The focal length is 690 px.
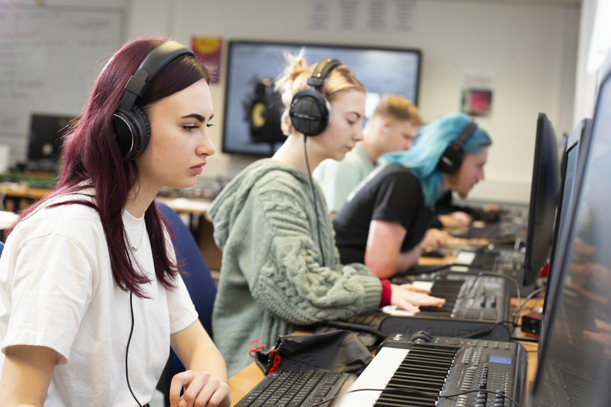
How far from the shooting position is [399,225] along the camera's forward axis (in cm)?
207

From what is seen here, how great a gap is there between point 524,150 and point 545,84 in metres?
0.52

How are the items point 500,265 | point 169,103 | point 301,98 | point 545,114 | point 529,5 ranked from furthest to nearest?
point 529,5 > point 500,265 > point 301,98 > point 545,114 > point 169,103

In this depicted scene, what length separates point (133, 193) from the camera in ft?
3.41

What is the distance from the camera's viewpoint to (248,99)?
5499mm

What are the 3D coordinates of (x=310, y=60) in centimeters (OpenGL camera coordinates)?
(4, 110, -531)

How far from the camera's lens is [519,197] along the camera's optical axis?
17.0 ft

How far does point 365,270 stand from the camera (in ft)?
5.38

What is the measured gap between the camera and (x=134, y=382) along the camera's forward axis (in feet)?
3.37

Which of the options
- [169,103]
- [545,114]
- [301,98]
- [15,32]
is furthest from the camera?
[15,32]

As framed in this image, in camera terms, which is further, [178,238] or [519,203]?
[519,203]

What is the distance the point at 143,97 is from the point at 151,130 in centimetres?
5

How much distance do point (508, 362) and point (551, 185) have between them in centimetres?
57

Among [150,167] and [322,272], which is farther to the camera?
[322,272]

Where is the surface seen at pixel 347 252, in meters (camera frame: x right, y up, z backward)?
(0.14, -0.16, -2.24)

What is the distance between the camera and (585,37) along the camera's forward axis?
161 inches

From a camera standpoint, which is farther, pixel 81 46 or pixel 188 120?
pixel 81 46

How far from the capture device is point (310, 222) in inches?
63.6

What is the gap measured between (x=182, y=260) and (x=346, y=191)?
5.37 ft

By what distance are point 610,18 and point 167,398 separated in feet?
5.70

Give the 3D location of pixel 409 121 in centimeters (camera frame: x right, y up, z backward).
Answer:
(47, 37, -312)

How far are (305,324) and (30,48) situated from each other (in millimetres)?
5502

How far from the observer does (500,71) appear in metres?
5.23
